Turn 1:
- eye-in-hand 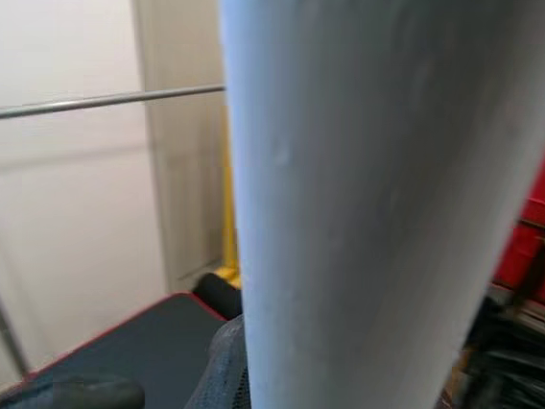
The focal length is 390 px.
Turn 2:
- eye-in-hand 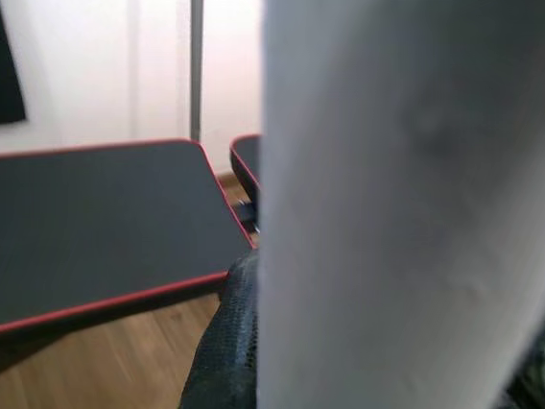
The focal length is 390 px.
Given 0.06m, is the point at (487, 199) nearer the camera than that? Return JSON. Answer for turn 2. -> {"result": true}
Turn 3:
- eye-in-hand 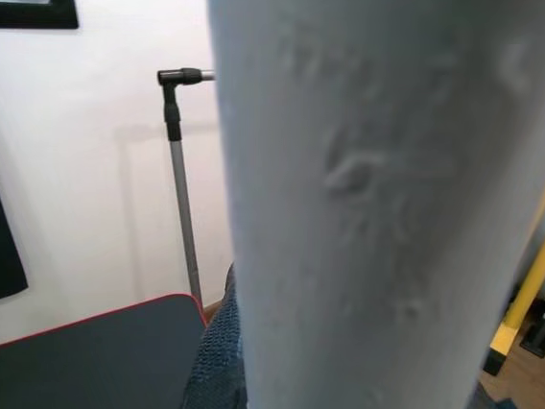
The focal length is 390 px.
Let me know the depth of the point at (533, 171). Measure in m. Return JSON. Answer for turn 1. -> {"result_m": 0.069}
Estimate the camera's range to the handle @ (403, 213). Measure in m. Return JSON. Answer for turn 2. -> {"result_m": 0.042}
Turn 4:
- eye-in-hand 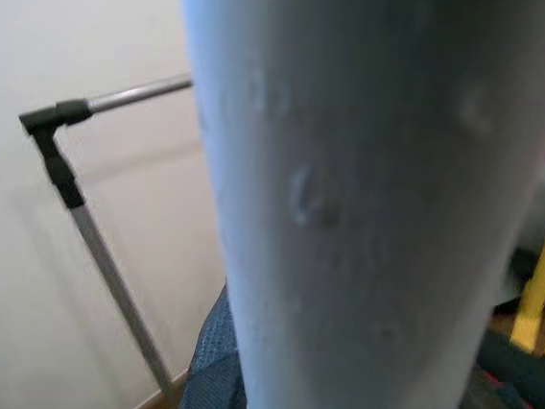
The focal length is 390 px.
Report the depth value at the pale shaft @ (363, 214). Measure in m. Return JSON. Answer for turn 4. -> {"result_m": 0.045}
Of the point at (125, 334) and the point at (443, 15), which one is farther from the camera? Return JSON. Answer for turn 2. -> {"result": "point at (125, 334)"}
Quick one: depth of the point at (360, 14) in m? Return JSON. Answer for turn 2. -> {"result_m": 0.039}
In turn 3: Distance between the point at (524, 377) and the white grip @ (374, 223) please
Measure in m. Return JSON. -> {"result_m": 1.304}
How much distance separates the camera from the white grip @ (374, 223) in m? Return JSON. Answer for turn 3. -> {"result_m": 0.044}
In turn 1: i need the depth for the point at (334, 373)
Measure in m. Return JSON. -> {"result_m": 0.078}
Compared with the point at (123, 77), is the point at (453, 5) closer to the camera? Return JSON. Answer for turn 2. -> {"result": true}
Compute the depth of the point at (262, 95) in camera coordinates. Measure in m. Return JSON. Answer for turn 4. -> {"result_m": 0.043}
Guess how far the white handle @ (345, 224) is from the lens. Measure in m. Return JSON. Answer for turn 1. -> {"result_m": 0.066}
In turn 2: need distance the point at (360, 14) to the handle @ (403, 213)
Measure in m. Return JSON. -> {"result_m": 0.021}
